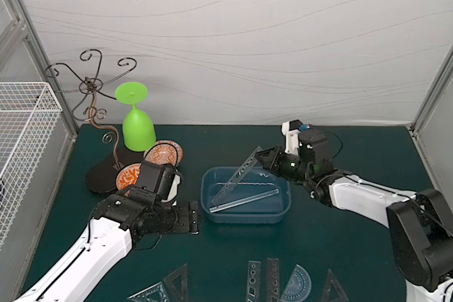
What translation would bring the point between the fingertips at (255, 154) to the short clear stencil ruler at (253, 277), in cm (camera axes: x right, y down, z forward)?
-0.9, 30.6, -5.9
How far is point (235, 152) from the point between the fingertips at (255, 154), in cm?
17.7
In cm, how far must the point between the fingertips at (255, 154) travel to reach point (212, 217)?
21.0
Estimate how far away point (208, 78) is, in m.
1.124
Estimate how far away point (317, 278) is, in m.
0.904
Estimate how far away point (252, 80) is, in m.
1.140
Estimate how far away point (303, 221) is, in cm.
102.1
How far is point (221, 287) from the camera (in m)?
0.889
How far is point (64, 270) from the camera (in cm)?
47.6
